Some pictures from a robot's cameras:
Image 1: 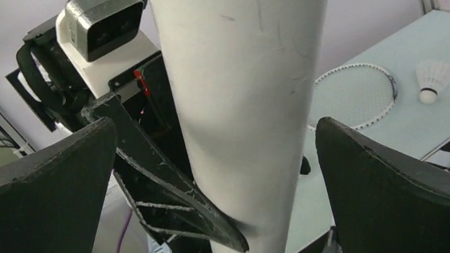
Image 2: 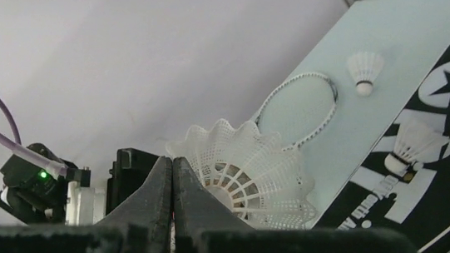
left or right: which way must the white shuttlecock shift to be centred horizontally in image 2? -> Left
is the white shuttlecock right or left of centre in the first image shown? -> Right
